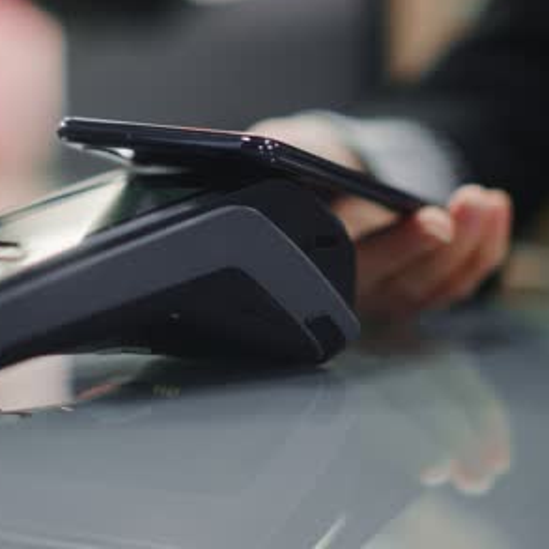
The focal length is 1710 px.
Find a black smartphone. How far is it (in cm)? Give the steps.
Position in the image: (228, 155)
Edges: (60, 126), (430, 204)
Size in pixels = √((430 - 60)² + (204 - 126)²) = 378 px
True size ≈ 10.9 cm
Distance = focal length · true size / size in pixels = 1710 · 10.9 / 378 = 49.3 cm
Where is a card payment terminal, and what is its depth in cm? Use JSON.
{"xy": [83, 290], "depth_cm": 46.4}
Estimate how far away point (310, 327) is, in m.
0.522
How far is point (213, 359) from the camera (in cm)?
54.0
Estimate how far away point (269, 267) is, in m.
0.502
